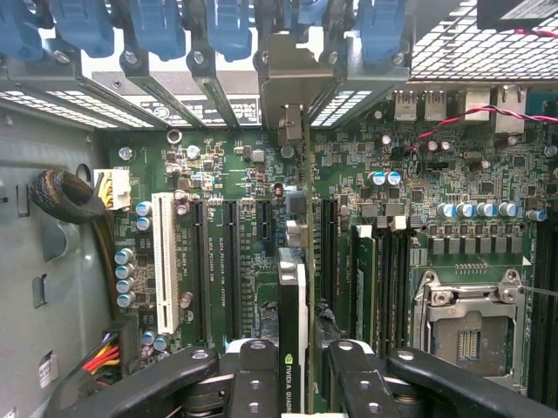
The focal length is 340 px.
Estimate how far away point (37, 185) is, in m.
0.150
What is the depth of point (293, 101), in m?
0.137
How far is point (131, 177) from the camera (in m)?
0.212
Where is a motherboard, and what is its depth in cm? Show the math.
Location: (421, 234)
Opposite edges: (115, 229), (534, 258)
Span in the image = sqrt((534 - 115)^2 + (258 - 229)^2) = 420 px
Actual span ≈ 27.4 cm
Depth = focal length * actual span / span in the image = 340 * 27.4 / 420 = 22.2 cm
